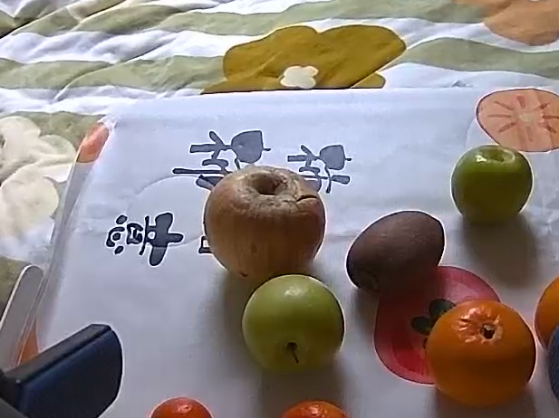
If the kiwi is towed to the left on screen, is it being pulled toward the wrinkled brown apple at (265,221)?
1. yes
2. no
1
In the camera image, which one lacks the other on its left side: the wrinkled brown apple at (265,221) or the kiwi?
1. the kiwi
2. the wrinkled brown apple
2
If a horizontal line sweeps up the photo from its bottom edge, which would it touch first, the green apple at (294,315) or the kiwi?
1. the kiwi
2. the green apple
2
